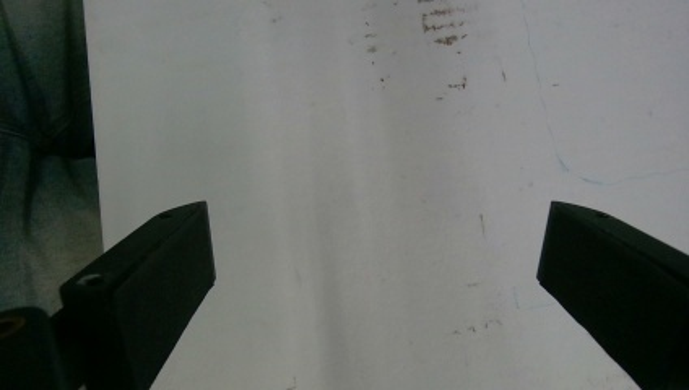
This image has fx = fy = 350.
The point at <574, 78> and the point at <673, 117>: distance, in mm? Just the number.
80
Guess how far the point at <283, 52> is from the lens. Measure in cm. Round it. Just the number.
24
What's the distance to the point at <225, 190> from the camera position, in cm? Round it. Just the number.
22
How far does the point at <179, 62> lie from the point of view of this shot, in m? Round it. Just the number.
0.23
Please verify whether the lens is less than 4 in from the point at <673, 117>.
No.
